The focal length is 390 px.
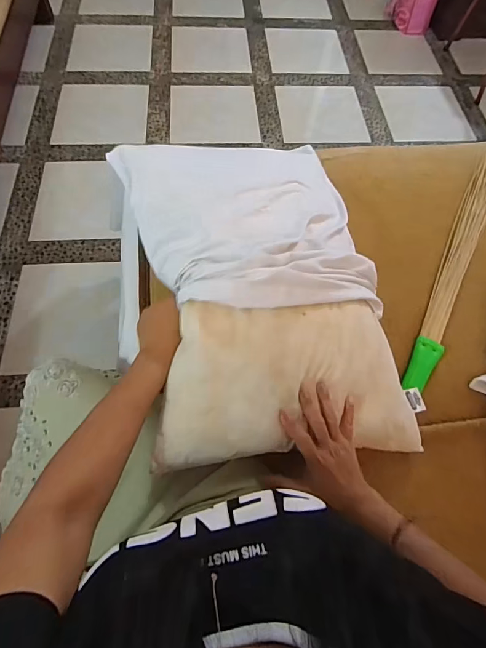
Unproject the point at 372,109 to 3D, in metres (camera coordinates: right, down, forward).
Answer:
(0.648, -1.072, 1.894)

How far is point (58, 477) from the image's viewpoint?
1.326ft

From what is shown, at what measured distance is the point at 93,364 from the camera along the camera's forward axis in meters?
1.311

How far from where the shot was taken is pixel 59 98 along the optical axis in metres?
1.786

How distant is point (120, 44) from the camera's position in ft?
6.594

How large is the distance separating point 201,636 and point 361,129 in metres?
2.040

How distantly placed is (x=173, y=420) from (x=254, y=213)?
0.345 m

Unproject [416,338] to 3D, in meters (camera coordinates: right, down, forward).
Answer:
(0.326, 0.026, 0.739)

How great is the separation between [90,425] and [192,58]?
2.406 metres

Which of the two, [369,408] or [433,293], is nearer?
[369,408]

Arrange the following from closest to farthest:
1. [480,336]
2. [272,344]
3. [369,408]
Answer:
[272,344], [369,408], [480,336]

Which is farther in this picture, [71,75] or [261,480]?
[71,75]

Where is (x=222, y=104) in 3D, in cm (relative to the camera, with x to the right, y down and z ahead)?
(-10.6, -113.2, 194.9)

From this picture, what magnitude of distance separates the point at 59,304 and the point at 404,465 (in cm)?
118.0

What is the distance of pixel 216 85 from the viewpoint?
6.197 feet

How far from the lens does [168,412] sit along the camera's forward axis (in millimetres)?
491

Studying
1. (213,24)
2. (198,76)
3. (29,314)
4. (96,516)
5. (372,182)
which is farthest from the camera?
(213,24)

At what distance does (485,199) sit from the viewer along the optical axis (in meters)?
0.883

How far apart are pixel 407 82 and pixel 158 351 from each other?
7.362 ft

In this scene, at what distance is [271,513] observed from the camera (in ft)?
1.077

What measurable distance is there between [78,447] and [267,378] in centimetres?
23.3

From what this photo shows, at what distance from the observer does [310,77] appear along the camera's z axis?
1969mm
